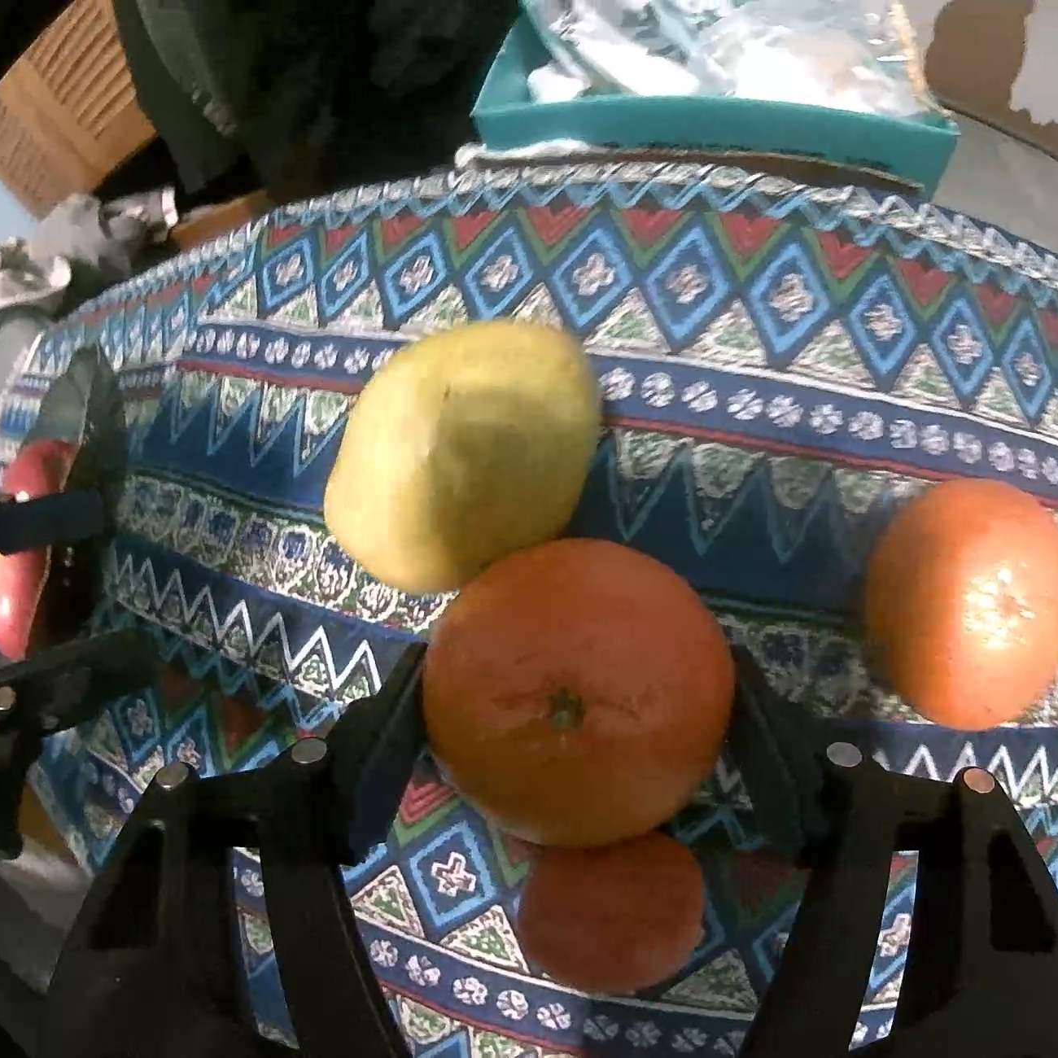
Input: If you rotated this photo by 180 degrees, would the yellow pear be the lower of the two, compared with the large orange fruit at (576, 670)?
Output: Yes.
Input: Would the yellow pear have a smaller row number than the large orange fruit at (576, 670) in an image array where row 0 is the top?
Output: Yes.
